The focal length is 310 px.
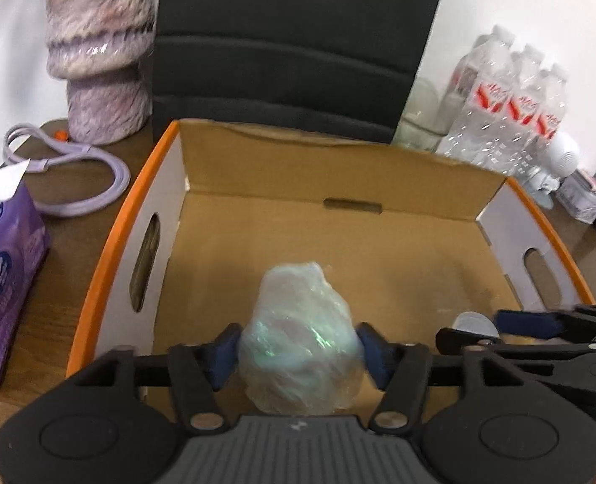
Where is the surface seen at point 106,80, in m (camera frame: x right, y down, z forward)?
(-0.206, -0.176, 0.260)

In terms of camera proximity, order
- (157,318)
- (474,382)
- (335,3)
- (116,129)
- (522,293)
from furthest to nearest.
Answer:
(116,129) → (522,293) → (335,3) → (157,318) → (474,382)

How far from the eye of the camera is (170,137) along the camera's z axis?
204 mm

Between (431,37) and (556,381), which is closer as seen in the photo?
(556,381)

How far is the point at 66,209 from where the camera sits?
0.733 feet

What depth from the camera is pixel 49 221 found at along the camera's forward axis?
0.218 m

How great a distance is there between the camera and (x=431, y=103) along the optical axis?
37.6 centimetres

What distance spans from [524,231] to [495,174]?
0.065 meters

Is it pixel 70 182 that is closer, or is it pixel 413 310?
pixel 413 310

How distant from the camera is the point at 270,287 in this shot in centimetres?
14.8

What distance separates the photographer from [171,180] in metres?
0.216

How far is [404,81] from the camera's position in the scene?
264 millimetres

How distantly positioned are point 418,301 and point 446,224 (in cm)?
11.6

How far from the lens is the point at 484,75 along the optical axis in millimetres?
308

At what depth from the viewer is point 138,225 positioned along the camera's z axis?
15.8 cm

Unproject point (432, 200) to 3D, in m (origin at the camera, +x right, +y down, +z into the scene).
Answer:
(0.132, -0.042, 0.288)

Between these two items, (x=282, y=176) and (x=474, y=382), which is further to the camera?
(x=282, y=176)

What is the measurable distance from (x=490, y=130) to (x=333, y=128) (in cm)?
24.4

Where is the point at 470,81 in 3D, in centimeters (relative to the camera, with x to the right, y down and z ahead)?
(22.3, -21.2, 32.6)

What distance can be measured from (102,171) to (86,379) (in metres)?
0.276

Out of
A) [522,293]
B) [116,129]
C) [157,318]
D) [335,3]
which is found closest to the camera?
[157,318]

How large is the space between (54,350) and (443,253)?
325 mm

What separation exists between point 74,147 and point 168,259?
21.9 cm
